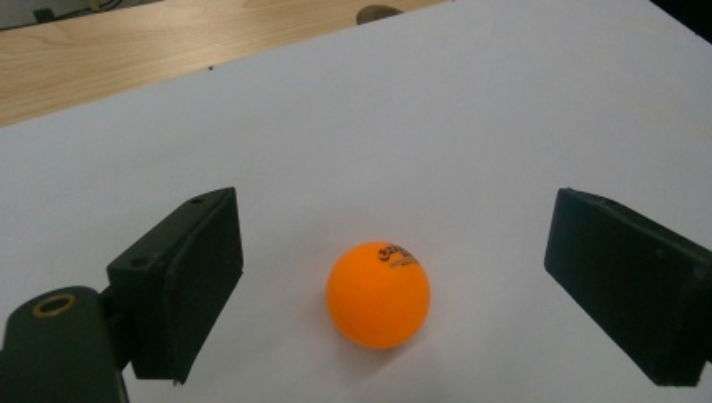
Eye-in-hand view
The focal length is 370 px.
[request] Let me know the depth of the orange ball at (378, 296). Report lengths in millimeters.
[reply] 127 mm.
[request] distance from camera to the point at (62, 121)? Report lengths in millimeters.
[reply] 182 mm.
[request] which of the white table at (469, 126) and the point at (46, 284) does the camera see from farther away
[reply] The white table at (469, 126).
[request] Estimate depth: the point at (548, 62). Report lengths in millimeters.
[reply] 269 mm.
[request] Estimate depth: the point at (269, 197). Report lengths in millimeters.
[reply] 179 mm.
[request] From this vantage point, how far off is the point at (220, 74)? Report lengths in millimeters.
[reply] 212 mm.
[request] need distance the white table at (469, 126) to the orange ball at (378, 296)
Report lengths in millimeters.
[reply] 139 mm.
